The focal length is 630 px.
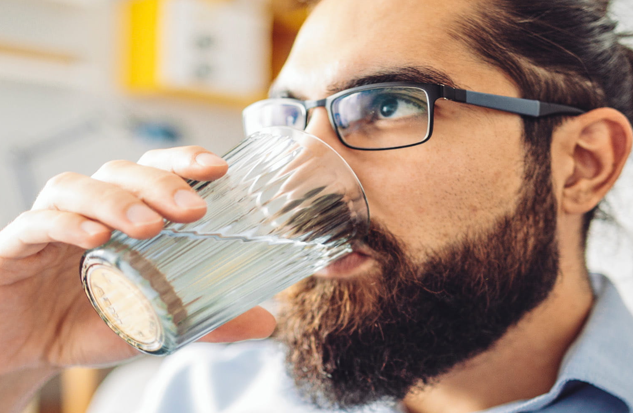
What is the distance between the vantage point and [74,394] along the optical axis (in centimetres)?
208

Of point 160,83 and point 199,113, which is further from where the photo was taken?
point 199,113

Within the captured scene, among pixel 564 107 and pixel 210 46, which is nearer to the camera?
pixel 564 107

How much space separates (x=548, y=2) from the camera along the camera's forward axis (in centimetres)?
93

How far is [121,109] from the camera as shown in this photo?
2768 millimetres

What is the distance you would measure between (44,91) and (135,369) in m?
1.40

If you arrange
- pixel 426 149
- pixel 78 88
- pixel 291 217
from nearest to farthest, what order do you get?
pixel 291 217, pixel 426 149, pixel 78 88

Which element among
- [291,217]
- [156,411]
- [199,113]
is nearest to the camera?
[291,217]

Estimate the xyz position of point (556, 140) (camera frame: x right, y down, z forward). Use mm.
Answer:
(333, -91, 899)

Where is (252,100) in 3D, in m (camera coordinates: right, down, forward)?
(-0.31, -0.51, 3.07)

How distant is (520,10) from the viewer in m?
0.91

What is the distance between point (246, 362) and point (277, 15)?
95.4 inches

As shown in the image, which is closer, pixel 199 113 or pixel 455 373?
pixel 455 373

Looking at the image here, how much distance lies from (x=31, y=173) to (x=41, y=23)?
59 cm

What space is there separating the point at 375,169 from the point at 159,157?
288 millimetres

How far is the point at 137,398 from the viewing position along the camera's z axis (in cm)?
139

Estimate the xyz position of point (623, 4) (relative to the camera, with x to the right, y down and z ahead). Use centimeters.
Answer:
(58, -38, 124)

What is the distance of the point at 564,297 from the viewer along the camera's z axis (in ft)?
3.08

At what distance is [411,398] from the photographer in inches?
36.7

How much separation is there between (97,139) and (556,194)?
7.30 feet

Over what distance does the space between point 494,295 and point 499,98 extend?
0.26 meters

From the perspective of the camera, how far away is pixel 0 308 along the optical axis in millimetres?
740

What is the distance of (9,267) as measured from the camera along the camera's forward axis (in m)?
0.69
